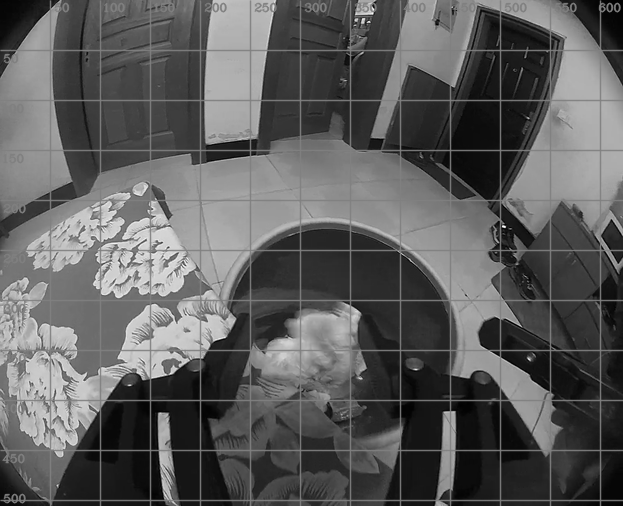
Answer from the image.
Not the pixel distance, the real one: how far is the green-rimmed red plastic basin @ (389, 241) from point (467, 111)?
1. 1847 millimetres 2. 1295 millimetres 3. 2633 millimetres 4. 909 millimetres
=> 3
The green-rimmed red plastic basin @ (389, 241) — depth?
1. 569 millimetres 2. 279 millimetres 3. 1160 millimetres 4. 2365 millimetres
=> 2
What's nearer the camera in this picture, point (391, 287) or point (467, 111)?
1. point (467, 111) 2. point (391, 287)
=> 2
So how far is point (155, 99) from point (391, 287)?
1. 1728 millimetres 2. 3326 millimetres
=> 1
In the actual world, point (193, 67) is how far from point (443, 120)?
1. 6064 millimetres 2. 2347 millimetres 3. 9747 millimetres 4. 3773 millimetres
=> 2
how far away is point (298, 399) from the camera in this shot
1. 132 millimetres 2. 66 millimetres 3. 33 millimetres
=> 1
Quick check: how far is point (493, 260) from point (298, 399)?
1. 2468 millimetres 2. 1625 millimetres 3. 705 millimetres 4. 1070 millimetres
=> 2
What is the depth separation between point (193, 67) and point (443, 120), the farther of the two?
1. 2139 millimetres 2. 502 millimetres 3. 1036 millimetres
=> 3
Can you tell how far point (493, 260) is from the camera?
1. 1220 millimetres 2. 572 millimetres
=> 1
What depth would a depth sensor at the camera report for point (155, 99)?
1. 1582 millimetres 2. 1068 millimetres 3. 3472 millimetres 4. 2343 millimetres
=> 2
